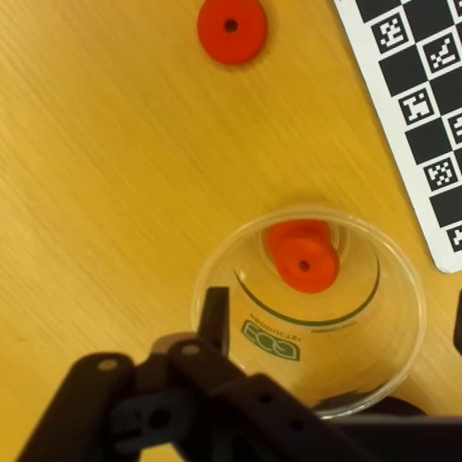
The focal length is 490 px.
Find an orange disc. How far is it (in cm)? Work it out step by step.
Position in the image: (233, 20)
Endpoints: (198, 32), (265, 32)
Size in pixels = 265 - 198 = 67 px
Real size ≈ 3.6 cm
Distance = focal length · real size / size in pixels = 490 · 3.6 / 67 = 26.3 cm
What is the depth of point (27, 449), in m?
0.09
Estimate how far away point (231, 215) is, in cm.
29.8
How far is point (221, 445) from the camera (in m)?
0.10
